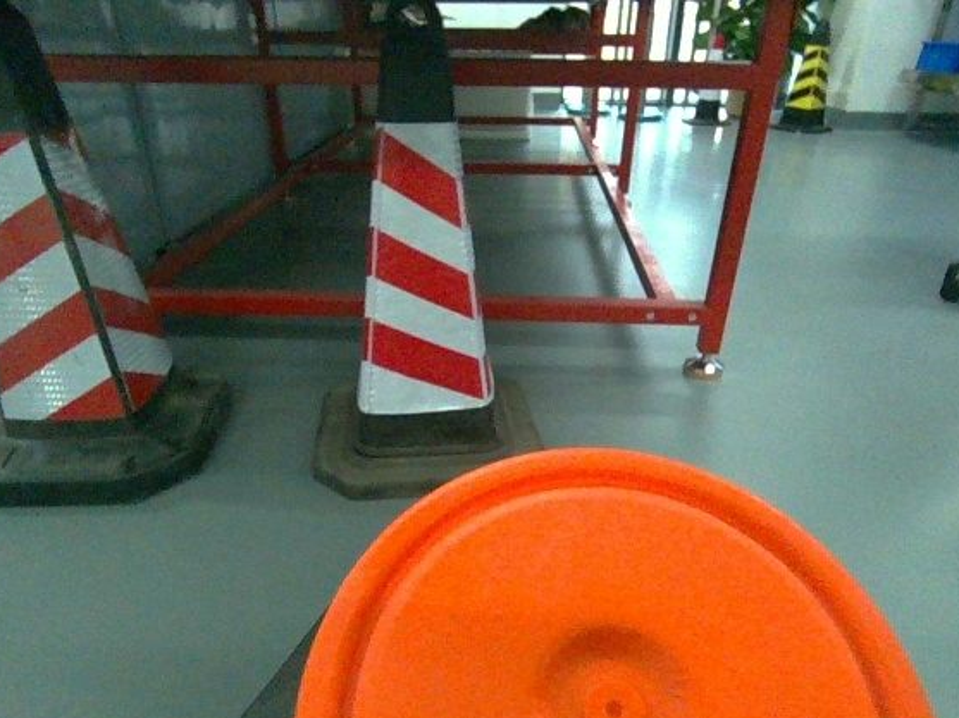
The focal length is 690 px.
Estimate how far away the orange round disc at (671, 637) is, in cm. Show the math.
True size ≈ 5.5 cm
Opposite edges: (317, 637), (896, 637)
Size in the image = 896 − 317 = 579 px
Distance = focal length × true size / size in the image = 690 × 5.5 / 579 = 6.6 cm
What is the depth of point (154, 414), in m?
1.102
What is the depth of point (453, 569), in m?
0.068
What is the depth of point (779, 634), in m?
0.066
